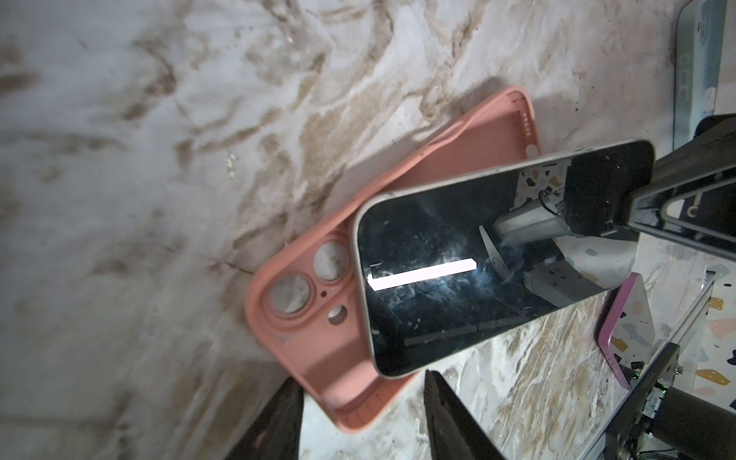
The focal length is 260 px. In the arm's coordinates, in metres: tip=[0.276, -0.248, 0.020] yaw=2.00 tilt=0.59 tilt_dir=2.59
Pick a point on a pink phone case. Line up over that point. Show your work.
Pink phone case: at (319, 359)
Spot straight below the gripper: (347, 374)
Offset right in the picture ≈ -0.011 m
Offset up in the picture ≈ 0.009 m
Picture right, in the arm's axes = (cos(yaw), sin(yaw)) = (cos(2.00), sin(2.00)) = (-0.416, 0.909)
Picture up, in the arm's axes = (-sin(yaw), cos(yaw)) = (-0.909, -0.416)
Move = offset right · picture right + offset up · picture up = -0.011 · (-0.416, 0.909) + 0.009 · (-0.909, -0.416) = (-0.004, -0.014) m
Goal = tip + move = (0.276, -0.248) + (-0.004, -0.014) = (0.272, -0.262) m
Distance to move = √((-0.004)² + (-0.014)²) = 0.015 m
Already lined up (within 0.02 m)? 0.015 < 0.02, so yes
